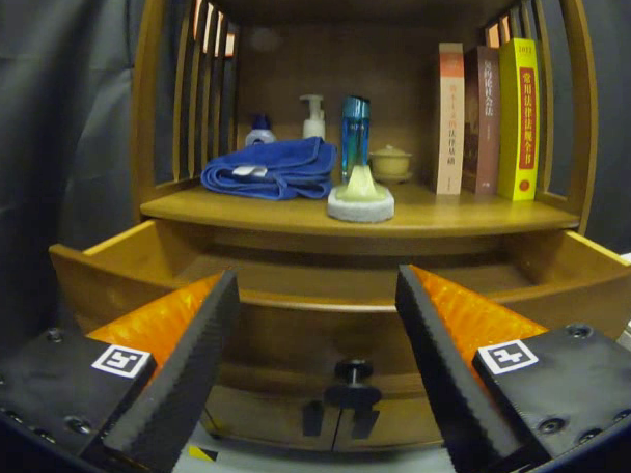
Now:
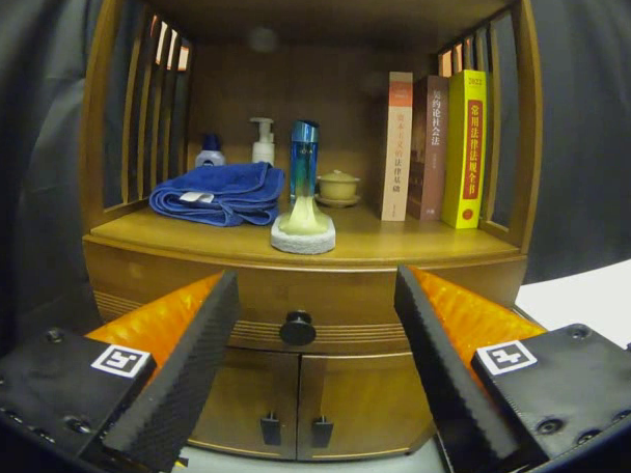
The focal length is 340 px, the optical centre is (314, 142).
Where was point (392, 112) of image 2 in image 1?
[444, 83]
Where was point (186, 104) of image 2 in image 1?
[234, 88]
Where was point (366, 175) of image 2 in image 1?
[419, 151]
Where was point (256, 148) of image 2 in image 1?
[307, 126]
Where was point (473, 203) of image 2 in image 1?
[530, 174]
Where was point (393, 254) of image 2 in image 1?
[451, 223]
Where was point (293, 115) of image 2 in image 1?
[343, 92]
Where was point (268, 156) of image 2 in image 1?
[319, 132]
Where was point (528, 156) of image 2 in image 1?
[582, 120]
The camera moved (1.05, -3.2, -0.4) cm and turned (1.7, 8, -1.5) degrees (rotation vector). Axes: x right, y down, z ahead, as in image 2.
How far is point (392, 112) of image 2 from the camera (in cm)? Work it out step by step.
In image 1: (444, 83)
Lens distortion: too large to triangulate
Estimated depth: about 54.4 cm
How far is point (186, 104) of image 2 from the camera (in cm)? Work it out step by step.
In image 1: (234, 88)
Lens distortion: too large to triangulate
Estimated depth: about 69.0 cm
